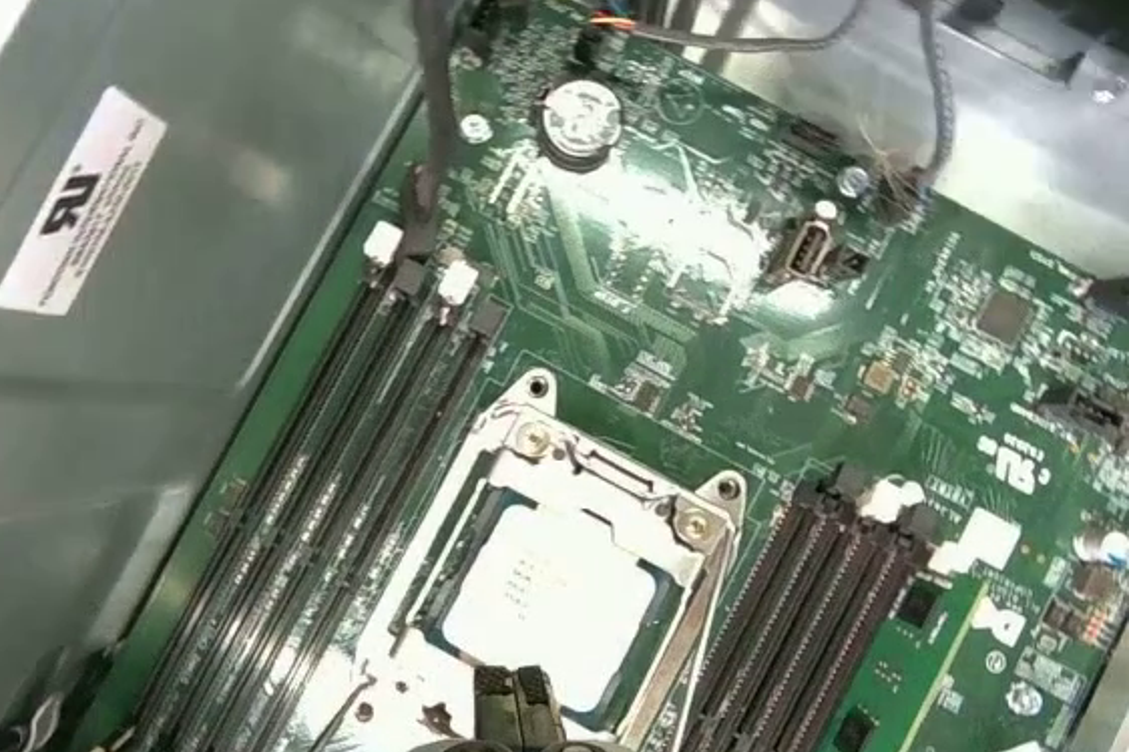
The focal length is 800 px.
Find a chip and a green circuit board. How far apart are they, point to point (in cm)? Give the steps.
Chip: pixel (1005, 312), depth ≈ 20.7 cm
Green circuit board: pixel (909, 372), depth ≈ 20.6 cm
Gap across the image ≈ 3.1 cm
Depth gap = 20.7 - 20.6 = 0.1 cm
Distance = √(gap across the image² + depth gap²) = √(3.1² + 0.1²) = 3.1 cm
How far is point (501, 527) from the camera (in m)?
0.197
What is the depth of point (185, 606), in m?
0.203
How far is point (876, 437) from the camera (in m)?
0.205
